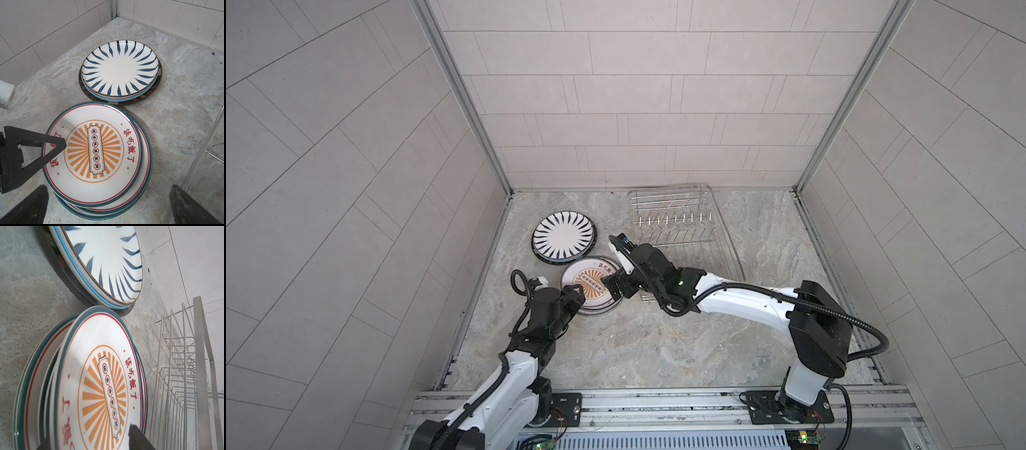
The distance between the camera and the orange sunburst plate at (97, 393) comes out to 6 in.
